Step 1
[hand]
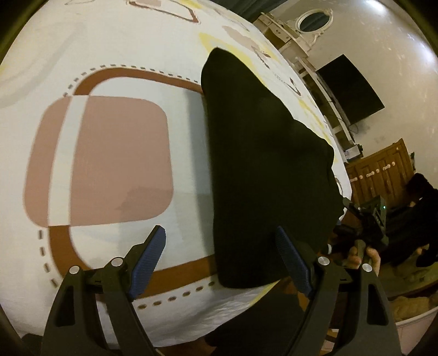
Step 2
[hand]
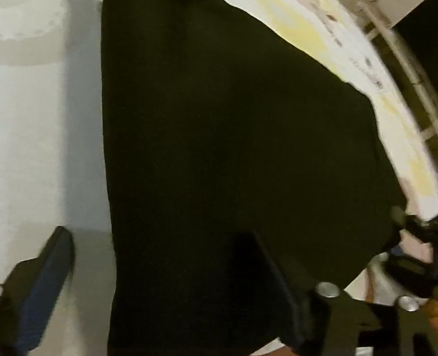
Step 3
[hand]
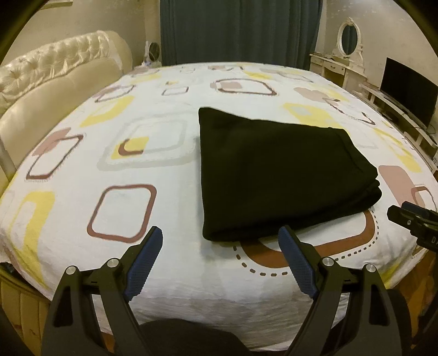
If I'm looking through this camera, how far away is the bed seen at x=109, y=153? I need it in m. 0.316
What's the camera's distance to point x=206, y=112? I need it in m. 0.292
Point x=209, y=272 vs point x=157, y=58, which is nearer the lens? point x=209, y=272
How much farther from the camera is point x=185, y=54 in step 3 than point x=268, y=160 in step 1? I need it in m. 2.063
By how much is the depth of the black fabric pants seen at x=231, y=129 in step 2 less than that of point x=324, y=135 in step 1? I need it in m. 0.433
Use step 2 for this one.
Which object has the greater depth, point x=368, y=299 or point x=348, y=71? point x=348, y=71
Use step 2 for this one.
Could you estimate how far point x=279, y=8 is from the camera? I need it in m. 0.440
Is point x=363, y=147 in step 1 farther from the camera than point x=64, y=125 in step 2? Yes.
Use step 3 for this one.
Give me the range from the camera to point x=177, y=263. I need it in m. 0.168
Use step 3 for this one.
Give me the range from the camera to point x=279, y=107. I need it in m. 0.468
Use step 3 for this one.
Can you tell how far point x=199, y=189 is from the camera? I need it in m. 0.242
